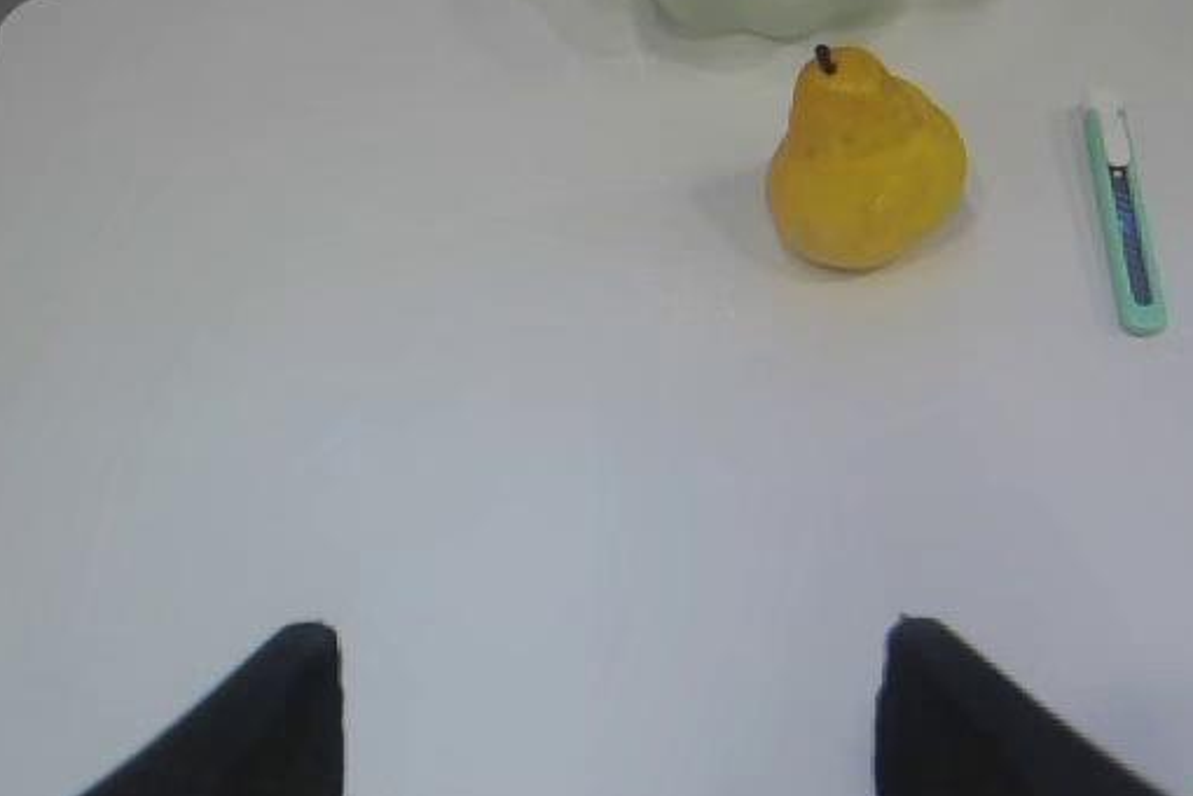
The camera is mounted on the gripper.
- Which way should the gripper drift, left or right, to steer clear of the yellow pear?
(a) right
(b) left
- b
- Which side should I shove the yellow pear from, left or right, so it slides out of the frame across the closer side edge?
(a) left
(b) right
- a
